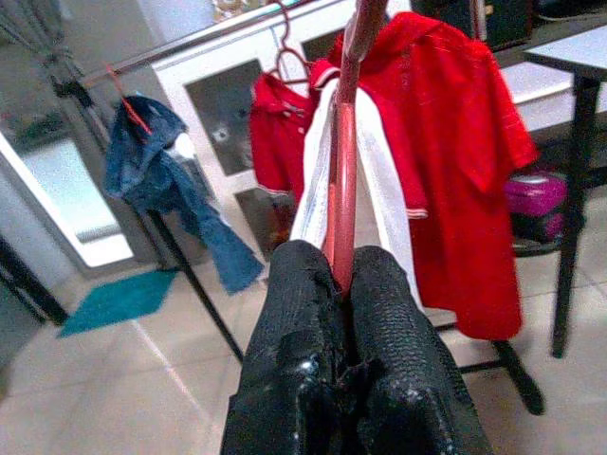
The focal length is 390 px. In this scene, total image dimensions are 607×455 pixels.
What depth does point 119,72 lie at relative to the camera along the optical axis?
0.69 m

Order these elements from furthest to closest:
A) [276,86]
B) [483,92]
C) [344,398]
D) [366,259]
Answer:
1. [276,86]
2. [483,92]
3. [366,259]
4. [344,398]

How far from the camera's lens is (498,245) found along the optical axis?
0.67 meters

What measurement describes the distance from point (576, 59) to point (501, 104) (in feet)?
0.35

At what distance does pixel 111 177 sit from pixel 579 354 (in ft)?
3.57

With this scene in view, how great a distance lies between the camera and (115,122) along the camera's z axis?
72.7 cm

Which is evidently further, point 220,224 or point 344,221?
point 220,224

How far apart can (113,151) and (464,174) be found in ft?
2.08

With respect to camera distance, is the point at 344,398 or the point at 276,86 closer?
the point at 344,398

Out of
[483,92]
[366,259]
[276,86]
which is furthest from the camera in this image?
[276,86]

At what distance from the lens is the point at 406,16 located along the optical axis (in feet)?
1.85

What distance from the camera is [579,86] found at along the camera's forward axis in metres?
0.56

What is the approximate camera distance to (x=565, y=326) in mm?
851

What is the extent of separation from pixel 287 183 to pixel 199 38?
335 mm

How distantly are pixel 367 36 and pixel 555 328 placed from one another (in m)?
0.98

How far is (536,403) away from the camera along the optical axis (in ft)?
2.71

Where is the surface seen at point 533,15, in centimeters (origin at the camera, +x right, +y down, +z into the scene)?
(58.6, -53.4, 98.2)

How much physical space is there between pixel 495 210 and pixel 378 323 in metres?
0.65

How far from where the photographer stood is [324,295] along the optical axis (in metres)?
0.07

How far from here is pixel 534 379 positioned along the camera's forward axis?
2.880 feet

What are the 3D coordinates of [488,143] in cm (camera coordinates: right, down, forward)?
(26.9, -11.7, 55.9)

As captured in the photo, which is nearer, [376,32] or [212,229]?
[376,32]

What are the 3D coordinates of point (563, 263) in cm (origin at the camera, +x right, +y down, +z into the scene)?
(50.2, 7.8, 74.2)
